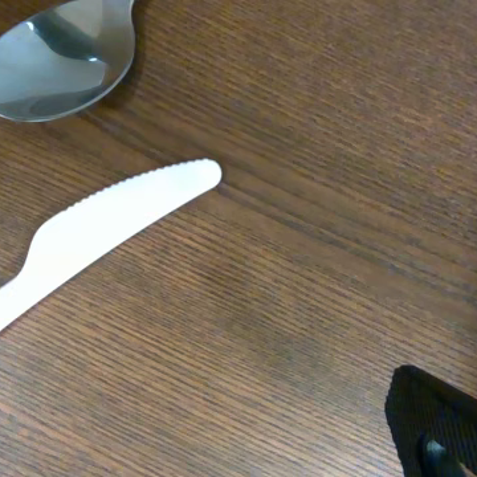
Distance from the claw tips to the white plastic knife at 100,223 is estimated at 8.3 centimeters.
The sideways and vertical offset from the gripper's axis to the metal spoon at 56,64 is 4.6 centimeters to the left and 6.1 centimeters up.
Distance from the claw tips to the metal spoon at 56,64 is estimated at 11.9 centimeters.
